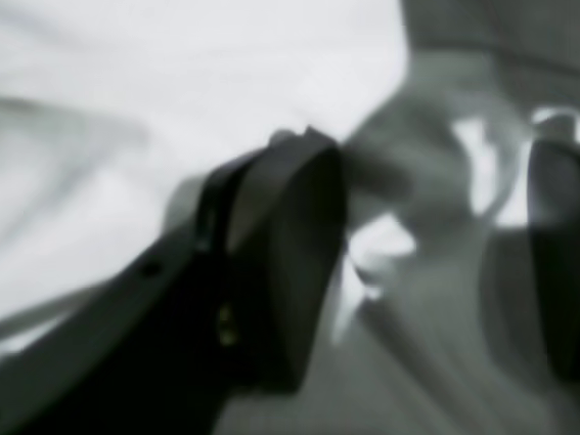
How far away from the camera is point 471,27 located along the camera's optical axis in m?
0.122

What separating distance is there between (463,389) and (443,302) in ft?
0.077

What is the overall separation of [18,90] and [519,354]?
0.455 ft

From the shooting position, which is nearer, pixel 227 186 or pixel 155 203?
pixel 227 186

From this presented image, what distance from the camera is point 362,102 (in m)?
0.131

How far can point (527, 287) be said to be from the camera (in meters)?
0.128

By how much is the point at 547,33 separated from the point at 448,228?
0.051m

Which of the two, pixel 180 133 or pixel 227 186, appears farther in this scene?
pixel 180 133

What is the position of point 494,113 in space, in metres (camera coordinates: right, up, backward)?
(0.047, 0.024, -0.123)

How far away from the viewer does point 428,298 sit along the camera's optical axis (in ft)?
0.442

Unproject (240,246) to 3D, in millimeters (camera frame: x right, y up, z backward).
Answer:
(-6, -4, -85)

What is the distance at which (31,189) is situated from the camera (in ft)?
0.516

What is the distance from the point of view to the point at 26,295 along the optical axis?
163 mm

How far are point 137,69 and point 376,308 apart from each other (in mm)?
82

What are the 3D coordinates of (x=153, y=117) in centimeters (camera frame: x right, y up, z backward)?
(-3.1, 2.4, -14.6)

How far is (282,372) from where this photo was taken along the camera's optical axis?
3.71 inches

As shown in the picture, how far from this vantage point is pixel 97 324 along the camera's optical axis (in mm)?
76

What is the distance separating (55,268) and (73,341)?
0.303 feet

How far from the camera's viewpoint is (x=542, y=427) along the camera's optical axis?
0.135 meters

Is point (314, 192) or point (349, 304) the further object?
point (349, 304)
